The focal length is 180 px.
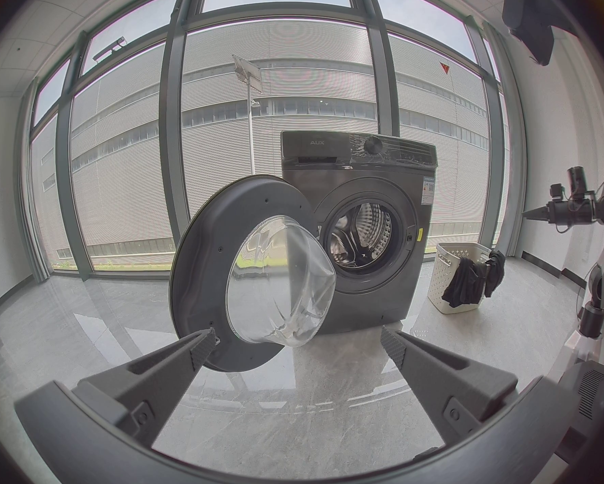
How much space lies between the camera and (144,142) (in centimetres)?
91.1

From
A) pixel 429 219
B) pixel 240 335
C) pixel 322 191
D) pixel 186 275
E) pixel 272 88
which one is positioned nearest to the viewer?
pixel 186 275

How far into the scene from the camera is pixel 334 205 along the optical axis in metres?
0.569

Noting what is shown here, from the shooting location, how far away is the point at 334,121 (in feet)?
3.438

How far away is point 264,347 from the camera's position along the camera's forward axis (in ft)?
1.208

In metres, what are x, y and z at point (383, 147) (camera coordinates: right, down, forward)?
(0.269, -0.308, 0.512)

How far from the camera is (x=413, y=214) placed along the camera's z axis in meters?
0.610

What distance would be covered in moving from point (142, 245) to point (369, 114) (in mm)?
2077

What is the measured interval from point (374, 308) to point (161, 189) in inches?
61.80

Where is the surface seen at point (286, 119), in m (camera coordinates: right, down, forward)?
(-0.093, -0.807, 1.017)

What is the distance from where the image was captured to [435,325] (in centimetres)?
74.7

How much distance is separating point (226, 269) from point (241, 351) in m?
0.183

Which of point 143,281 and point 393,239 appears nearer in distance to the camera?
point 393,239

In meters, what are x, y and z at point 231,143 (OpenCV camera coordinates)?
(-0.465, -0.658, 1.036)

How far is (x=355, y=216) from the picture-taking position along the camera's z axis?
653mm

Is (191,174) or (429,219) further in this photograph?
(191,174)

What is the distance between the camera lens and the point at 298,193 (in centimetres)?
41.8

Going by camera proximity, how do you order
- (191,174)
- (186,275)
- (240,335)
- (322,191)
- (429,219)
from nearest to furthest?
1. (186,275)
2. (240,335)
3. (322,191)
4. (429,219)
5. (191,174)

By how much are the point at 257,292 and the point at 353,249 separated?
504 mm

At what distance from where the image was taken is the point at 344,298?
0.699 meters

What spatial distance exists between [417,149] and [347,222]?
1.246 ft

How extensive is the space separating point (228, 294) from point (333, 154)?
473 mm
